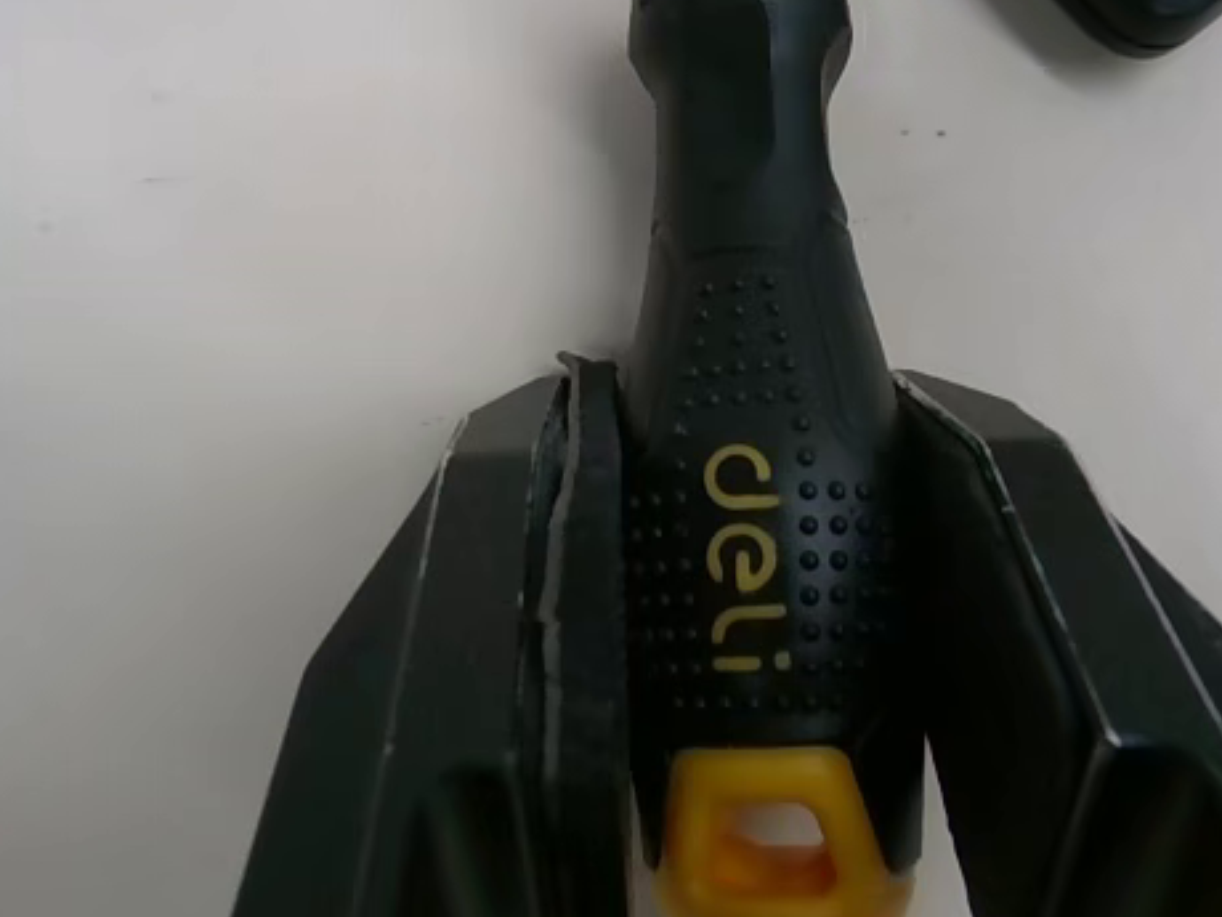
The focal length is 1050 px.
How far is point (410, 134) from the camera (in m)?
0.11
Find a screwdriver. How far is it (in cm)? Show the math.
Position in the image: (761, 421)
Edges: (631, 355), (881, 349)
Size in pixels = sqrt((881 - 631)^2 + (355 - 349)^2) = 250 px
Actual size: about 2.0 cm
Distance = focal length * actual size / size in pixels = 1050 * 2.0 / 250 = 8.4 cm
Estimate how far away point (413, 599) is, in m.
0.06
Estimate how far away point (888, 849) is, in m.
0.07
